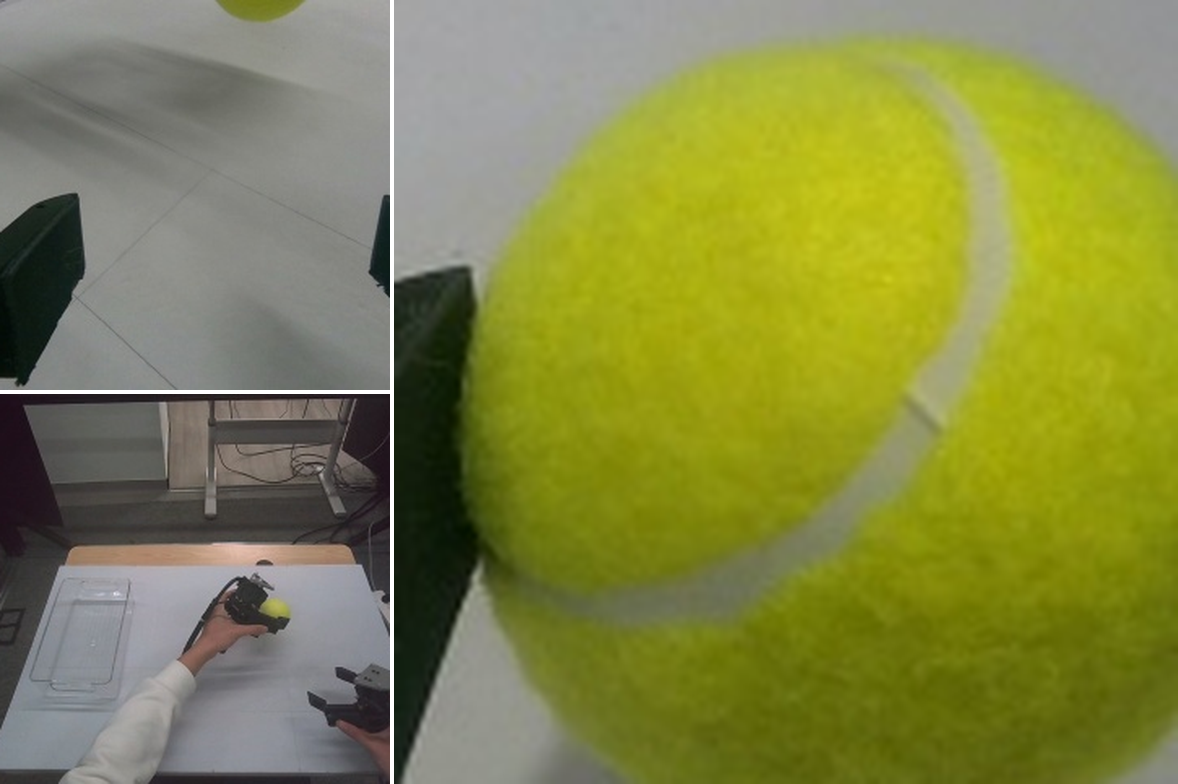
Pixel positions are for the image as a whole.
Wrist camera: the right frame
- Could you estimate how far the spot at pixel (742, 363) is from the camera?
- About 8.1 cm.
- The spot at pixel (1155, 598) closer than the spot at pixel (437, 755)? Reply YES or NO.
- YES.
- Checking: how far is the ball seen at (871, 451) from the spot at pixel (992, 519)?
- About 0.9 cm.
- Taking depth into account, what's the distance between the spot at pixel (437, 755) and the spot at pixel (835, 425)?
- About 10.1 cm.
